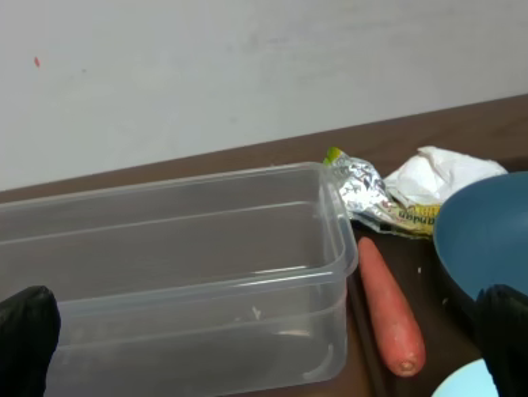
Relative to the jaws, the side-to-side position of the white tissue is 16.8 centimeters to the right.
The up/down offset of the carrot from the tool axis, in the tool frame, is 14.9 centimeters down.
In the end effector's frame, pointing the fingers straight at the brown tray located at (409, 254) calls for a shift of 11.9 centimeters to the right and 17.0 centimeters down.
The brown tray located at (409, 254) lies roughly 30.7 centimeters from the fingertips.
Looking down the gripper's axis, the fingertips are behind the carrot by 13.4 centimeters.
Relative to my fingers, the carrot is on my right.
